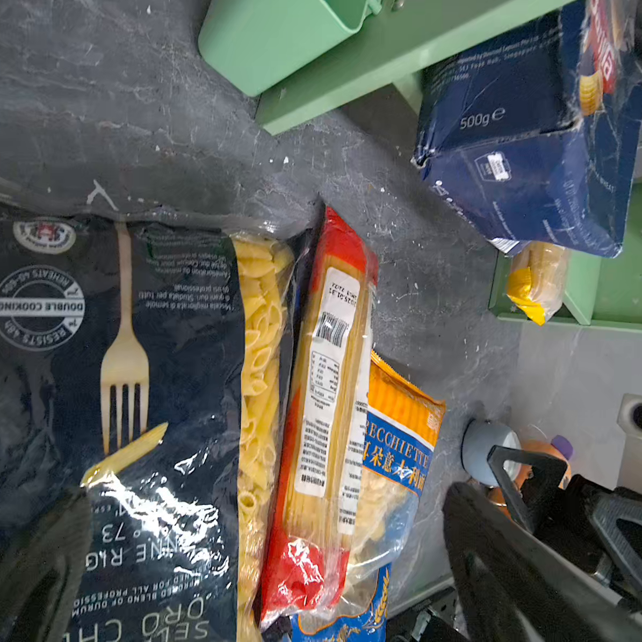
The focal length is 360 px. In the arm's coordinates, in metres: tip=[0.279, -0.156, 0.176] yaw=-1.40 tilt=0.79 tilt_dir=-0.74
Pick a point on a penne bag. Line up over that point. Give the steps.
Penne bag: pixel (71, 350)
Where the gripper would land: (155, 429)
Error right in the image: about -0.029 m
Error up in the image: about 0.033 m
Image right, in the arm's axes = (cos(yaw), sin(yaw)) = (cos(-1.40), sin(-1.40)) = (0.170, -0.985)
Image up, in the arm's axes = (-sin(yaw), cos(yaw)) = (0.985, 0.170)
Move = error right * image right + error up * image up = -0.029 * (0.170, -0.985) + 0.033 * (0.985, 0.170) = (0.028, 0.034) m
New position = tip + move = (0.279, -0.156) + (0.028, 0.034) = (0.307, -0.122) m
Length of the move = sqrt(0.028^2 + 0.034^2) = 0.044 m
Lined up to begin with (within 0.02 m)? 0.044 >= 0.02, so no
